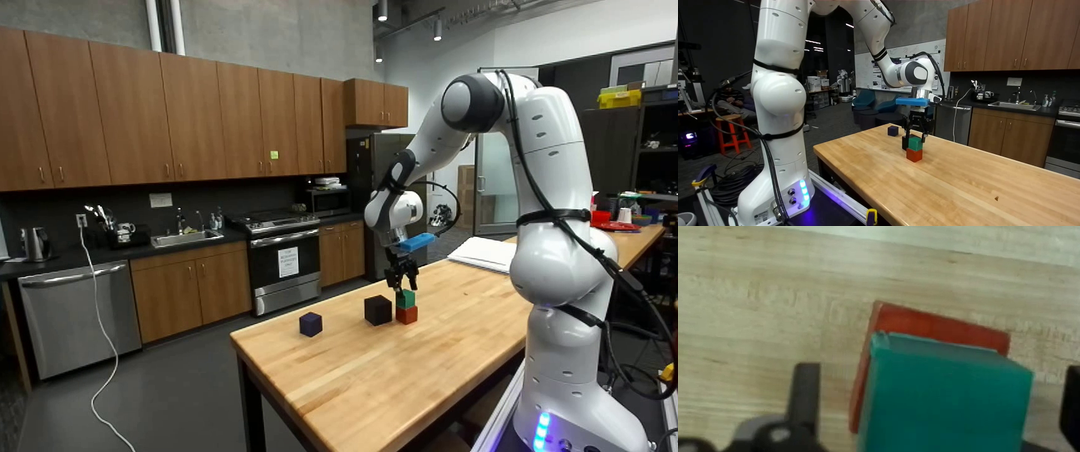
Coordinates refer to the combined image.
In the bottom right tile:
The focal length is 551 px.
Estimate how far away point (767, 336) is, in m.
0.255
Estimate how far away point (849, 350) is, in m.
0.254
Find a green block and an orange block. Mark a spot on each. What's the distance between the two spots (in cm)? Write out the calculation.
Green block: at (945, 424), depth: about 16.4 cm
Orange block: at (938, 325), depth: about 20.1 cm
Offset across the image: about 3.0 cm
Depth offset = 20.1 - 16.4 = 3.7 cm
Distance = sqrt(offset across the image^2 + depth offset^2) = sqrt(3.0^2 + 3.7^2) = 4.8 cm
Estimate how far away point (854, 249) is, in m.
0.250
